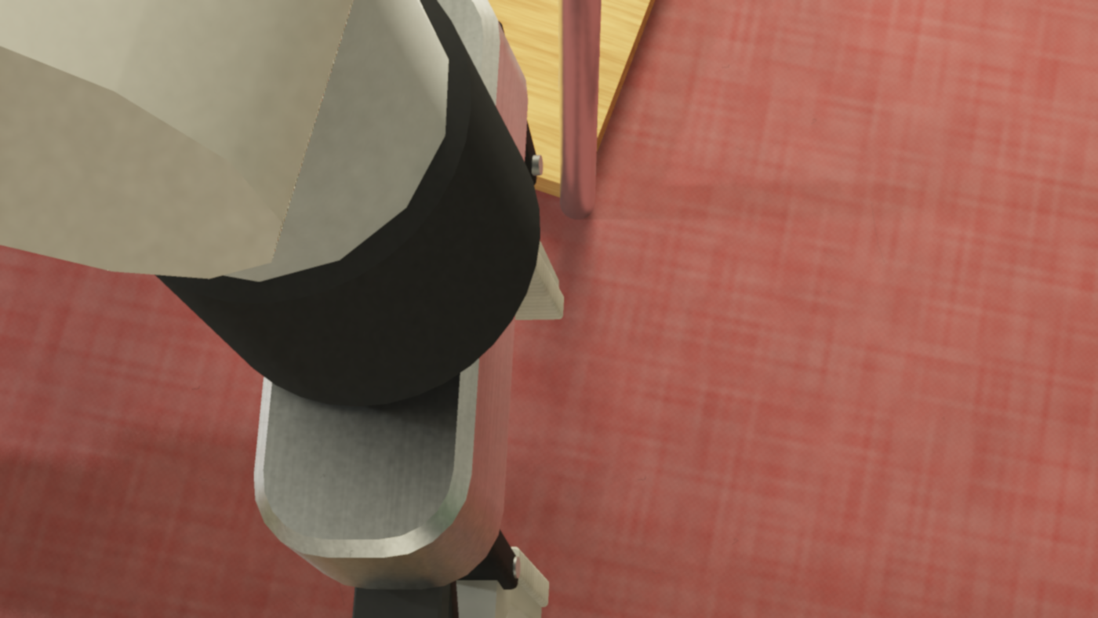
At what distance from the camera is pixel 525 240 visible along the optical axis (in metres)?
0.352

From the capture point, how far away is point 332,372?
1.120ft

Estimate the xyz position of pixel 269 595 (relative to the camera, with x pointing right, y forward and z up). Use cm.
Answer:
(-11.2, 85.3, -11.5)

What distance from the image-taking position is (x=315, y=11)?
0.238 m

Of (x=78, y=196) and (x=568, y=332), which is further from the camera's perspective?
(x=568, y=332)

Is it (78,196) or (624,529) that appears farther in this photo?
(624,529)

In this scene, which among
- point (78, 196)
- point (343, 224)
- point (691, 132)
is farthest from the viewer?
point (691, 132)

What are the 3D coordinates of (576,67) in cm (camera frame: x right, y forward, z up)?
(1.0, 75.9, 8.7)

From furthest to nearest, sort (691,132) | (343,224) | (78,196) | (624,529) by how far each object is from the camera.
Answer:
(691,132) → (624,529) → (343,224) → (78,196)

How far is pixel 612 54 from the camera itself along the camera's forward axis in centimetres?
91.0

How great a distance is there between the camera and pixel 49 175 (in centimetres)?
24.3

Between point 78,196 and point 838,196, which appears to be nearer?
point 78,196

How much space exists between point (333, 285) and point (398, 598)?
89 mm

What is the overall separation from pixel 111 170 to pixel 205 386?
2.143 feet

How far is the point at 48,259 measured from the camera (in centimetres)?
89.9

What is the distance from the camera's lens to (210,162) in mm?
226

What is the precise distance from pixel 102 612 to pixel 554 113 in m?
0.278

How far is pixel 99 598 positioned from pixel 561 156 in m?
0.257

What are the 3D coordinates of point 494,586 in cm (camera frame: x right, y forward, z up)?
(-1.1, 43.2, -5.6)

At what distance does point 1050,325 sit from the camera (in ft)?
2.908

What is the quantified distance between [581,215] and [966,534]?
0.207 metres

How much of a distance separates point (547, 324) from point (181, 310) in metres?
0.154

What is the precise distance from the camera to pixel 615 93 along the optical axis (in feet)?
2.978
